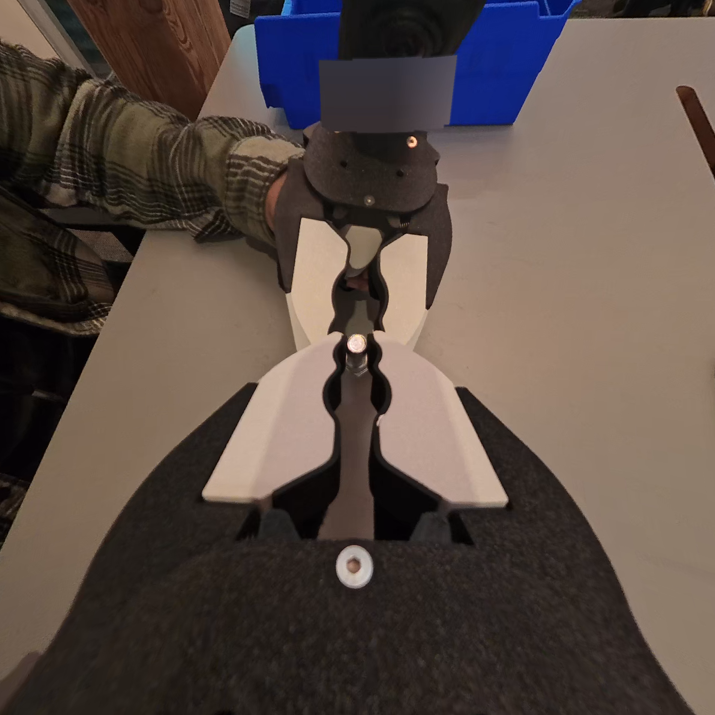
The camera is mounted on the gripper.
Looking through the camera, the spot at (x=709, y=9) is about 137.5 cm away.
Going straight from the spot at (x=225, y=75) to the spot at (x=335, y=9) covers 16.8 cm.
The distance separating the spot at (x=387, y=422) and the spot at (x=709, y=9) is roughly 260.4 cm.
